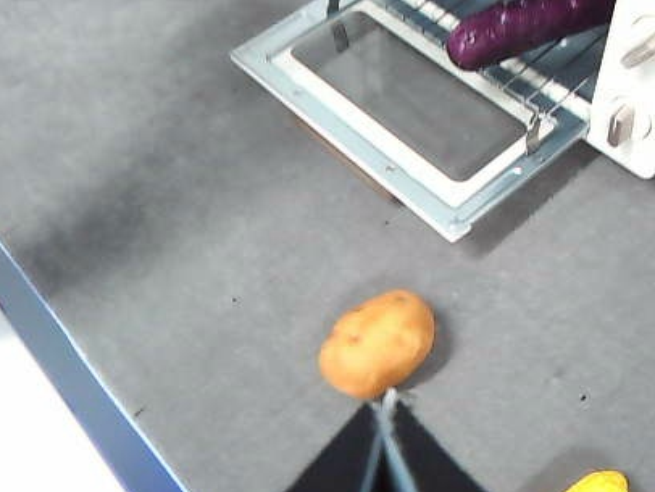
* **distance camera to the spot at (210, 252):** 62.5 centimeters
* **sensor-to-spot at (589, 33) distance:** 61.3 centimeters
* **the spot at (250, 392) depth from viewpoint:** 55.1 centimeters
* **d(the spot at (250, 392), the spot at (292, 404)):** 3.4 centimeters
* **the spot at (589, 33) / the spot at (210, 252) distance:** 37.1 centimeters
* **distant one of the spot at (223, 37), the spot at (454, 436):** the spot at (223, 37)
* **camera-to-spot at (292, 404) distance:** 54.2 centimeters
